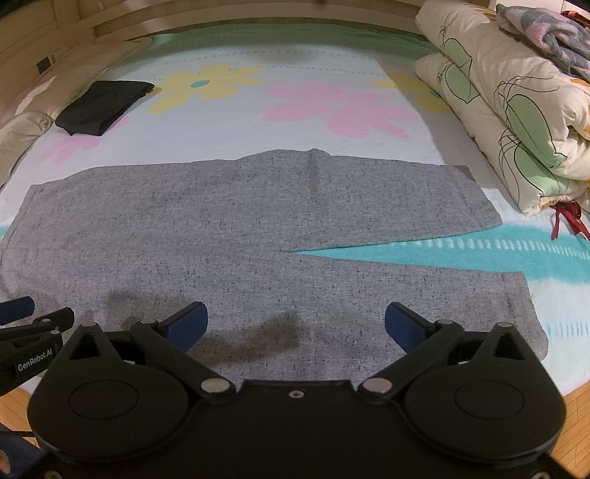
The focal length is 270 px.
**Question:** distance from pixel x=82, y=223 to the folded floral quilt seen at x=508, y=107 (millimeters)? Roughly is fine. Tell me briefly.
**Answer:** I get 742 millimetres.

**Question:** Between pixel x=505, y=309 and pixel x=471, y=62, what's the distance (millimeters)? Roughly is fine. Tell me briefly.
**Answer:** It's about 501 millimetres.

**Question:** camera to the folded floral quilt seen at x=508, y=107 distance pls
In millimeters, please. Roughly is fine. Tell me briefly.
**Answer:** Roughly 336 millimetres.

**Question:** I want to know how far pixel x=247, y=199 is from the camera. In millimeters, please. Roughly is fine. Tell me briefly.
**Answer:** I'd say 370 millimetres.

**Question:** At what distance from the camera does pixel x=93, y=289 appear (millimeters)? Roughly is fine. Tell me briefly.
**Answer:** Its depth is about 292 millimetres.

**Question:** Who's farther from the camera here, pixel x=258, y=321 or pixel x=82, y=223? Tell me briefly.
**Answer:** My answer is pixel x=82, y=223.

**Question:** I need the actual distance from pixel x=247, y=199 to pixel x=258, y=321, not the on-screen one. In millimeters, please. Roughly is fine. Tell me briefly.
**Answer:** Roughly 173 millimetres.

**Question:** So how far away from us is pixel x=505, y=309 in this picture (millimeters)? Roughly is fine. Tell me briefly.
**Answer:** It's roughly 281 millimetres from the lens.

